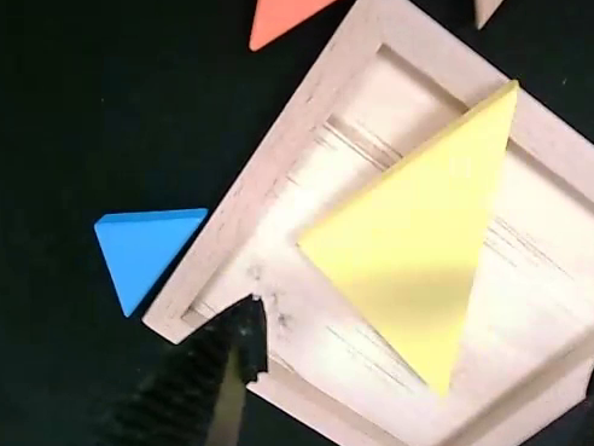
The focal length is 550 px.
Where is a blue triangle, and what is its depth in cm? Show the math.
Position in the image: (140, 242)
Opposite edges: (105, 216), (167, 264)
Apparent span = √((167 - 105)² + (264 - 216)²) = 78 px
True span ≈ 2.4 cm
Depth = focal length · true span / apparent span = 550 · 2.4 / 78 = 16.9 cm
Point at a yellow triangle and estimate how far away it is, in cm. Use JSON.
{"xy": [399, 248], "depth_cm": 16.1}
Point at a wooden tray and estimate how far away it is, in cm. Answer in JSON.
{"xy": [586, 250], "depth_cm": 16.5}
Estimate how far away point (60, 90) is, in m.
0.156
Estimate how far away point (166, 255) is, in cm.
17.1
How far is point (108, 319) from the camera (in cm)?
19.4
